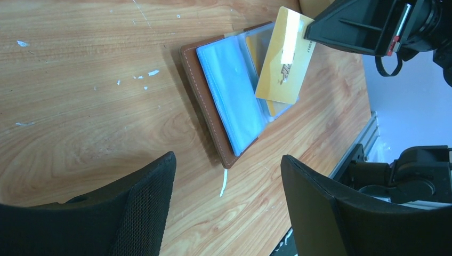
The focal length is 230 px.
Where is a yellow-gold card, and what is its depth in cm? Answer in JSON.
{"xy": [291, 49], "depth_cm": 22.3}
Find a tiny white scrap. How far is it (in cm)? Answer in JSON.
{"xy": [21, 42], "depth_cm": 11.3}
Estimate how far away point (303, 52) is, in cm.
23.1
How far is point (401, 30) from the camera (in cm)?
23.0
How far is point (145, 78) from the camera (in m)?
0.159
